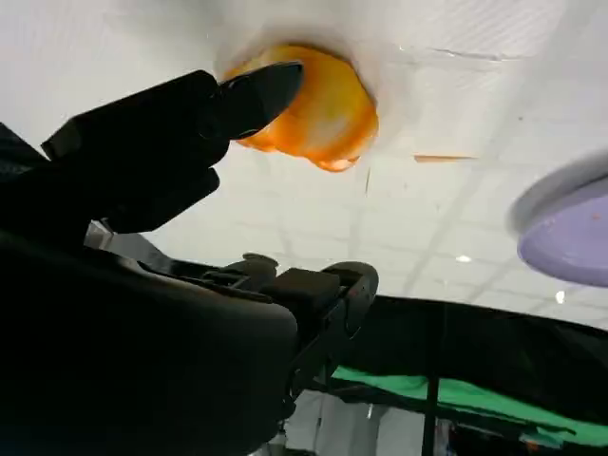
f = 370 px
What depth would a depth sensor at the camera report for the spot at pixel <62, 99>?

approx. 30.2 cm

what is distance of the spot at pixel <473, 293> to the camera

approx. 51.4 cm

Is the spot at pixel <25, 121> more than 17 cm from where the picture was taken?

yes

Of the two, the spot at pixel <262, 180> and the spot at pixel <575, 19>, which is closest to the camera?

the spot at pixel <575, 19>

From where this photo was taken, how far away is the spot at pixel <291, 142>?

approx. 21.2 cm

